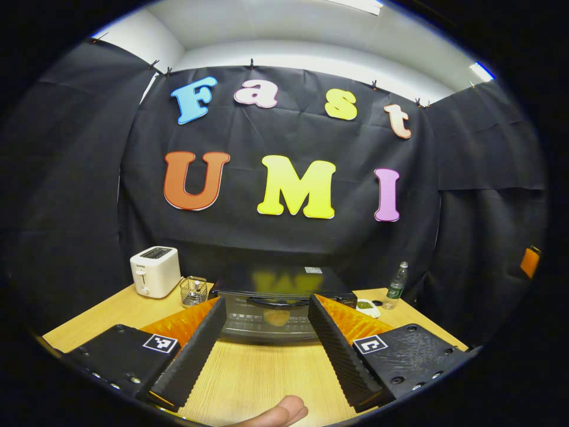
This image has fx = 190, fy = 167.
Give me the range from the camera to pixel (363, 273).
[1] 17.3in
[2] 32.0in
Answer:
2
Give me the range from the camera to pixel (122, 249).
[1] 25.7in
[2] 15.6in
Answer:
1
Give me the range from the camera to pixel (268, 103).
[1] 14.7in
[2] 31.4in
Answer:
2
Give me the range from the camera to pixel (196, 133).
[1] 18.5in
[2] 29.0in
[3] 45.4in
[4] 11.8in
Answer:
2
Give me the range from the camera to pixel (157, 163).
[1] 27.5in
[2] 19.5in
Answer:
1
